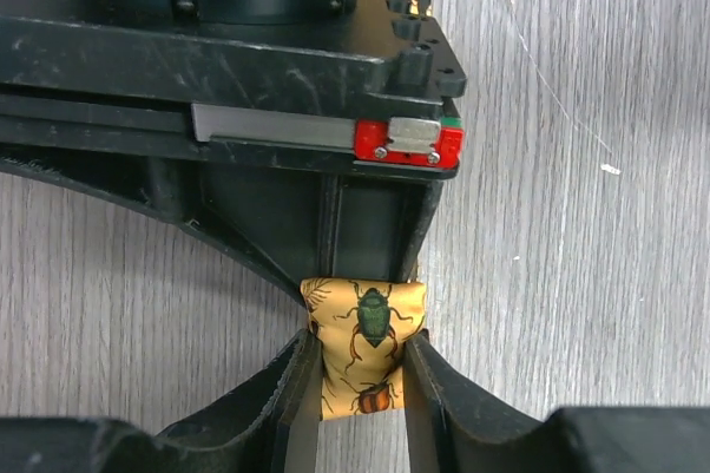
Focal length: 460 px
Prompt: Is the yellow fabric at 363,321 left or right of the gripper, and by how much? Give it in cm. Answer in JSON. Count right as positive.
Response: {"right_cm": 0.1}

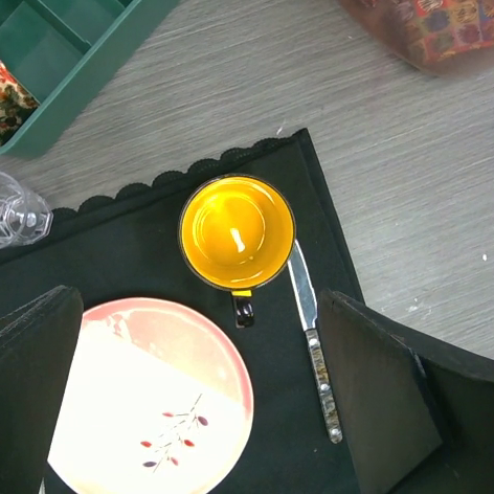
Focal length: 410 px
Prompt: Is the green tray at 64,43 left or right of the gripper, and by how much? Give it in cm. Answer in JSON. Count right as positive.
Response: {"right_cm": -12.9}

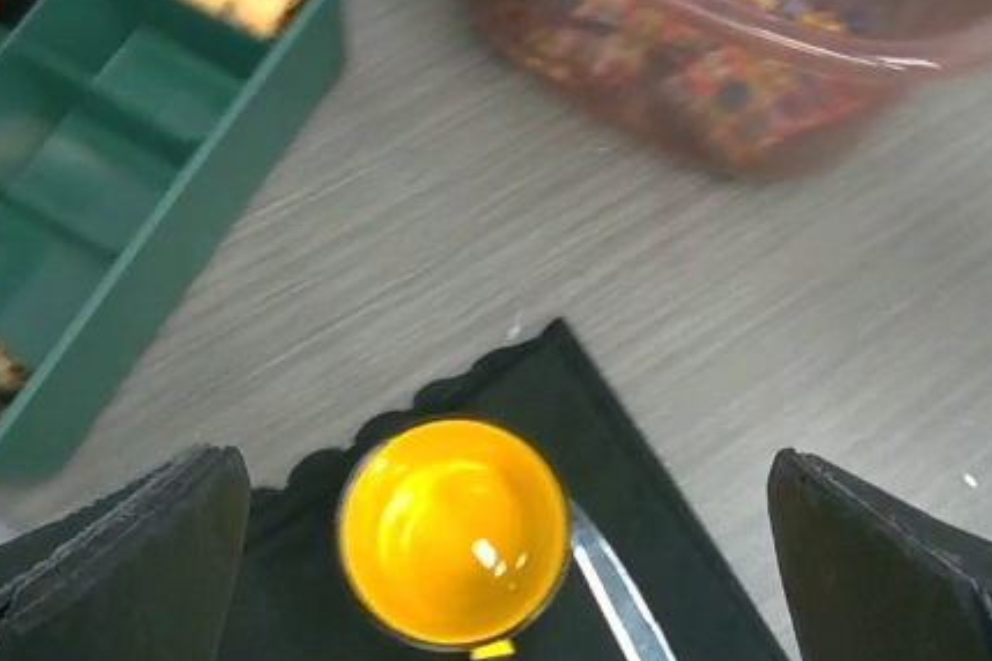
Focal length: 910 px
Prompt: Is the green tray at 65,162 left or right of the gripper, and by how much? Give it in cm. Answer in JSON. Use signs: + is right.
Response: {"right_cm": -22.8}

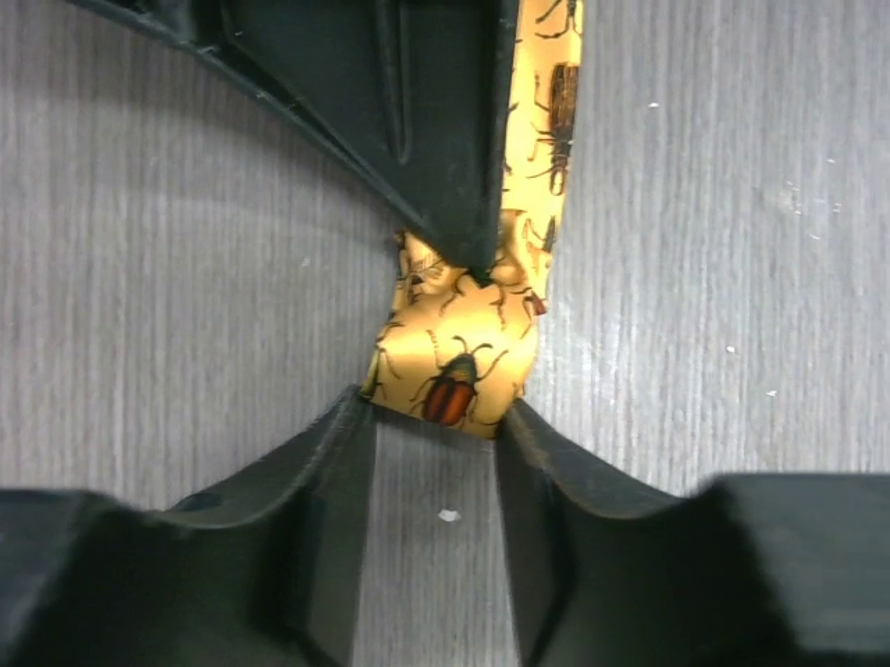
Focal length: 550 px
Prompt: Is the yellow fabric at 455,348 left or right of the gripper, and by how much? Give it in cm. Answer in JSON. Positive means right.
Response: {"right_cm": 0.5}

